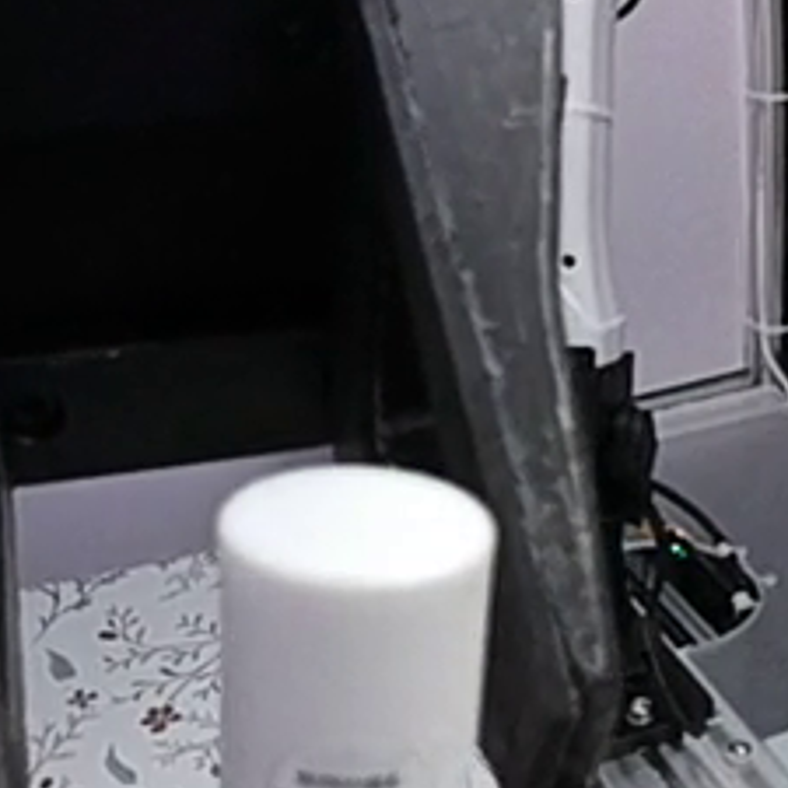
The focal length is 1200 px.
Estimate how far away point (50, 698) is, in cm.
56.2
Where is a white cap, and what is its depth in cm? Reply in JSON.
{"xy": [358, 572], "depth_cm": 6.0}
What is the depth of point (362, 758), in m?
0.06
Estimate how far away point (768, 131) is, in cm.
71.9
